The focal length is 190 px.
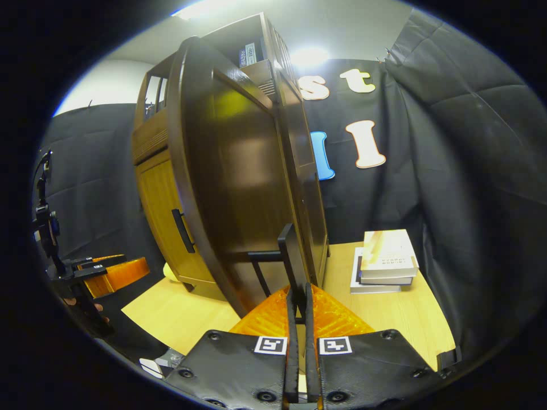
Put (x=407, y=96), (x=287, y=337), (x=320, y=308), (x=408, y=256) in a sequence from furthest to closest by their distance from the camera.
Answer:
(x=407, y=96)
(x=408, y=256)
(x=320, y=308)
(x=287, y=337)

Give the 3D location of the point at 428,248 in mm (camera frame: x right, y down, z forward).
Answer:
(336, 109, 283)

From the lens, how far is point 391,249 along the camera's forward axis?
19.3 centimetres

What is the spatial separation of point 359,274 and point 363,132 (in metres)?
0.349

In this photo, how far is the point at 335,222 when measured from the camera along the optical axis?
0.432 meters

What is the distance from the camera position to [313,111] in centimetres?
39.4

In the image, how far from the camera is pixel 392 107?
30.6 centimetres

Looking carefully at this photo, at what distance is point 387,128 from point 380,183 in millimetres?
151

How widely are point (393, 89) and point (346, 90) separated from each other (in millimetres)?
126

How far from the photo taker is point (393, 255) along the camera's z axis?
0.177m

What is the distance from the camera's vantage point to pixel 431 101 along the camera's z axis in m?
0.216

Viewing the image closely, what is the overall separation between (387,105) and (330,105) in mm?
144

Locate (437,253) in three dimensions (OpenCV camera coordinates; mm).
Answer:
(347, 118, 260)

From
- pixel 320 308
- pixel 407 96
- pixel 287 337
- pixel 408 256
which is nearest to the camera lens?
pixel 287 337

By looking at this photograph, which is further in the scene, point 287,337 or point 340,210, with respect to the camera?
point 340,210

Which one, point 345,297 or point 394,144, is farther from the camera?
point 394,144

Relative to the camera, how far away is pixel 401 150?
0.319 m

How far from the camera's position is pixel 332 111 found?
0.382 m

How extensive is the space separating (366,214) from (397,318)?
11.83 inches

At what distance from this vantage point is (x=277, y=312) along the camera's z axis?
0.084m

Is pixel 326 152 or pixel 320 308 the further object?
pixel 326 152

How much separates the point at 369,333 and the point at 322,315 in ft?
0.103

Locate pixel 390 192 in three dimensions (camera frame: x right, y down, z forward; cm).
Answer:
(26.1, -3.5, 35.1)
